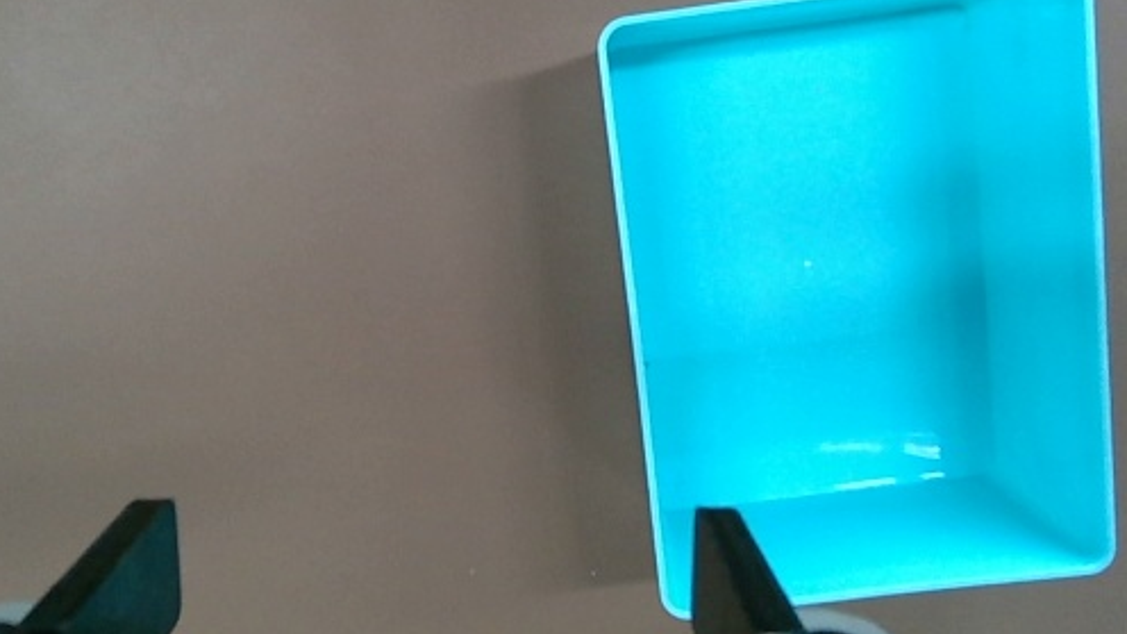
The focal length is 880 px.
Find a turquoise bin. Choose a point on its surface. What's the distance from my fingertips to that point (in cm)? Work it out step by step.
Where the fingertips would meet: pixel (442, 525), depth ≈ 16.4 cm
Turquoise bin: pixel (855, 169), depth ≈ 54.1 cm
Forward = object depth - fingertip depth = 54.1 - 16.4 = 37.7 cm
Right of the fingertips ≈ 22.9 cm
Down from the fingertips ≈ -8.2 cm
Total distance = √(forward² + right² + down²) = √(37.7² + 22.9² + (-8.2)²) = 44.9 cm
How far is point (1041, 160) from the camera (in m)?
0.47
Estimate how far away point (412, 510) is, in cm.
57.7
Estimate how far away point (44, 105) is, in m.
0.55
